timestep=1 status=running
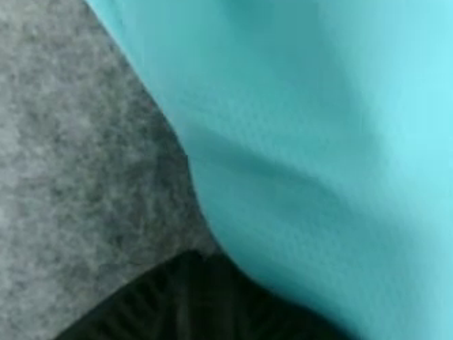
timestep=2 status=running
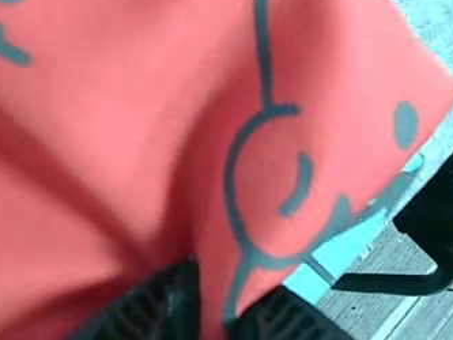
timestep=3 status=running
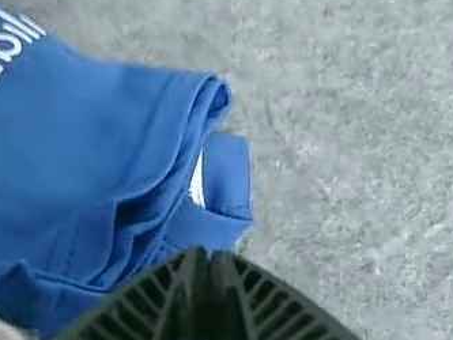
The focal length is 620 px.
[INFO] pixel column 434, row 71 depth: 260 mm
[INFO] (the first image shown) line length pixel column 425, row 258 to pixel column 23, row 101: 96 mm
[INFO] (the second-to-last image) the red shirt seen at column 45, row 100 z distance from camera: 116 mm
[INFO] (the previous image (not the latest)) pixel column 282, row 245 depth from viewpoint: 121 mm
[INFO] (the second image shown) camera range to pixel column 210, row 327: 125 mm
